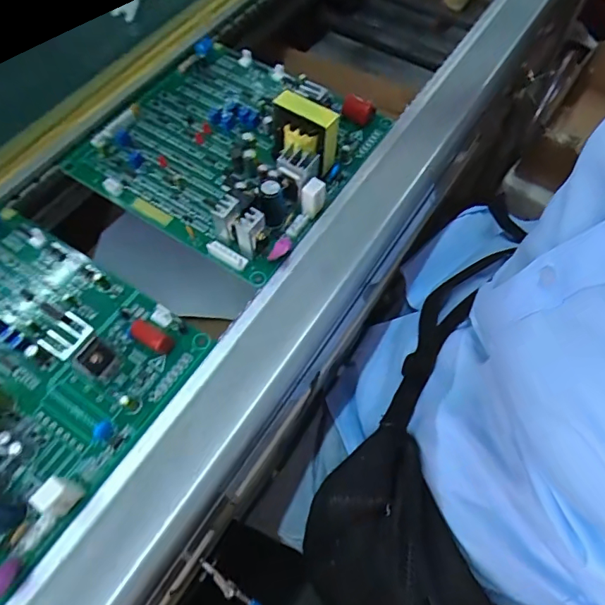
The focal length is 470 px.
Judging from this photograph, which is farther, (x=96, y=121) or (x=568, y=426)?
(x=96, y=121)

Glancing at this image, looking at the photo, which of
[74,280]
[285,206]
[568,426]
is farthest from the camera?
[285,206]

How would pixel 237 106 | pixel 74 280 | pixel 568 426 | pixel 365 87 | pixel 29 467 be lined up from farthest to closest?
pixel 365 87 > pixel 237 106 > pixel 74 280 > pixel 29 467 > pixel 568 426

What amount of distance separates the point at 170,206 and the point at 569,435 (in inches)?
10.63

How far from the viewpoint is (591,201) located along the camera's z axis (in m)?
0.223

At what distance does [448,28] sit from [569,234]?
48.5 cm

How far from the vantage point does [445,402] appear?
1.112 ft

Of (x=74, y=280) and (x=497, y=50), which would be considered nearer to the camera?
(x=74, y=280)

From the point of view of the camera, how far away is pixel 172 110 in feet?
1.229

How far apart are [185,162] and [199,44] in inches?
5.10

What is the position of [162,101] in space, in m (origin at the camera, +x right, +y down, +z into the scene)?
(-0.112, -0.161, 0.379)

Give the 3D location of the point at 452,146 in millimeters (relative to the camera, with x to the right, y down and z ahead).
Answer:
(111, -115, 350)

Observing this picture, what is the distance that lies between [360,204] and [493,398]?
0.155 metres

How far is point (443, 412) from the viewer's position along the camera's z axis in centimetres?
33.9

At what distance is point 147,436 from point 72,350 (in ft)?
0.191

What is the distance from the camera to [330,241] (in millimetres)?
304

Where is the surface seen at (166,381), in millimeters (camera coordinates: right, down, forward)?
(-77, 45, 268)

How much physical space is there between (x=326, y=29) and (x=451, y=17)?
0.165 metres

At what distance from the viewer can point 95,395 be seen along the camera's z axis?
264 millimetres

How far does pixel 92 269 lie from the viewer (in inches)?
11.90

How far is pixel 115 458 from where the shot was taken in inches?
9.79

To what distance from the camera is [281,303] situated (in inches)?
10.72

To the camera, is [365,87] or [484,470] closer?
[484,470]
